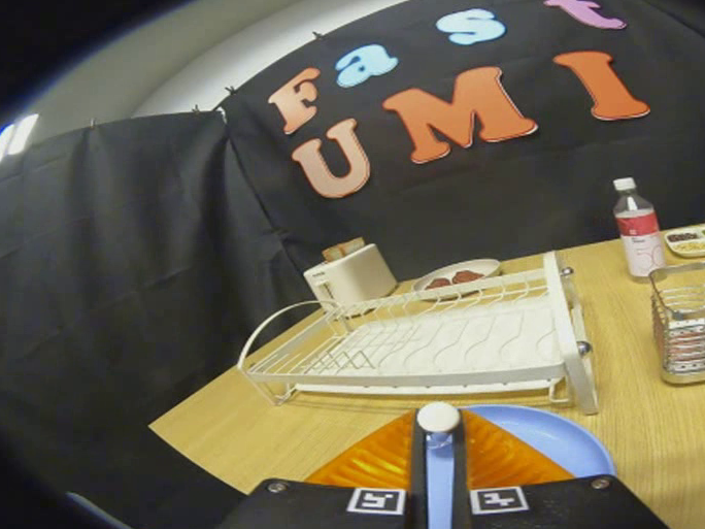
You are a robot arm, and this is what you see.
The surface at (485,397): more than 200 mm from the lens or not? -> yes
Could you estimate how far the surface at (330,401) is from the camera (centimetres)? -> 44.5
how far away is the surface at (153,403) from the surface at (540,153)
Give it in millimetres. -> 1377
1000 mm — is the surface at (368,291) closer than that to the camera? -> yes
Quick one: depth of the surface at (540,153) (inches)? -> 26.3
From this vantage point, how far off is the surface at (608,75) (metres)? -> 0.494
